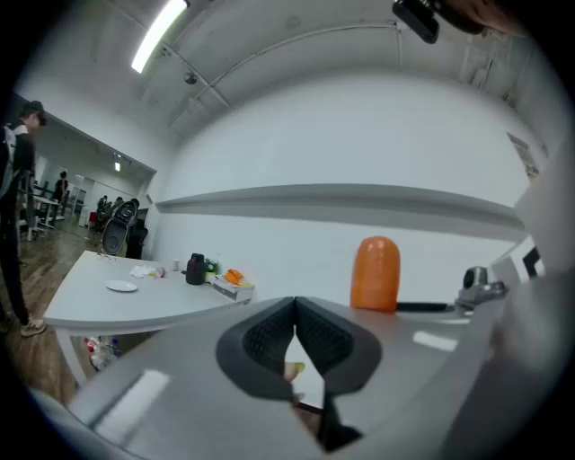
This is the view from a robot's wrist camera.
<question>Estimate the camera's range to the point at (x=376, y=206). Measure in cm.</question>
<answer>Somewhere near 69.7 centimetres.</answer>
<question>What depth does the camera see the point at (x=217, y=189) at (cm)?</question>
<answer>103.2 centimetres.</answer>
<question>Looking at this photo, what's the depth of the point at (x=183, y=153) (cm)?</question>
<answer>Maybe 181.2 centimetres.</answer>
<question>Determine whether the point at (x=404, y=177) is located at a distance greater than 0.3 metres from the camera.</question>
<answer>Yes</answer>
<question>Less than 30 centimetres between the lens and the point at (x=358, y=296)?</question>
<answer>Yes</answer>
